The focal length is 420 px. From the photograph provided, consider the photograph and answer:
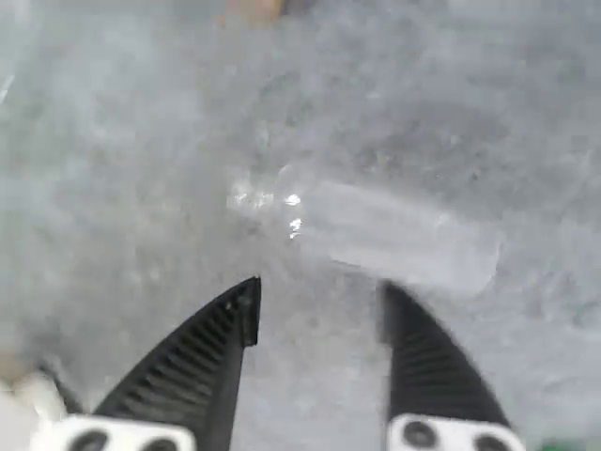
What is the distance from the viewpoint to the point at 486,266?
0.218 meters

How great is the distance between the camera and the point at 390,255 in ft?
0.697

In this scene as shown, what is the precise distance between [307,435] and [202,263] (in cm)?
12.7

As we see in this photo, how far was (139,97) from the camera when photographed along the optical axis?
7.05 inches

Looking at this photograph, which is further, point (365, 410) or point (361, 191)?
point (365, 410)

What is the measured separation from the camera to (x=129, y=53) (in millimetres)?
173

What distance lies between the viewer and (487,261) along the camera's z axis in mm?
217

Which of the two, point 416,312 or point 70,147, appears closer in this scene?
point 416,312

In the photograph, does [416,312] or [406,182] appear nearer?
[416,312]

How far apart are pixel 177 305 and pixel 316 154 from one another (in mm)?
104

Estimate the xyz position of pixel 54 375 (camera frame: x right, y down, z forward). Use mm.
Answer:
(-136, 80, 228)

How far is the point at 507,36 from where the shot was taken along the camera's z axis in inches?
7.00

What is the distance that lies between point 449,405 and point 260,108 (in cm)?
14.0

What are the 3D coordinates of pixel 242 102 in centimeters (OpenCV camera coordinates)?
(-2.8, -5.3, 18.1)

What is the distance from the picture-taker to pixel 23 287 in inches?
8.21

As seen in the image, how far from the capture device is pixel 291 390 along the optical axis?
24.1cm

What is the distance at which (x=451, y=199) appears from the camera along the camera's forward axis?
0.666 feet

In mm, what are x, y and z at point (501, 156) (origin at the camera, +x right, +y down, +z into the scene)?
(89, -32, 196)

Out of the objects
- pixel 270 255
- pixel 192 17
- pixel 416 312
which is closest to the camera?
pixel 416 312

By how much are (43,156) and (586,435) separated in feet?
1.132

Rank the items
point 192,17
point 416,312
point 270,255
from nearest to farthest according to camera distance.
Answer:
point 416,312
point 192,17
point 270,255

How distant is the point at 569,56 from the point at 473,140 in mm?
51

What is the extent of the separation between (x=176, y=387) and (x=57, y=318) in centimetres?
16.2
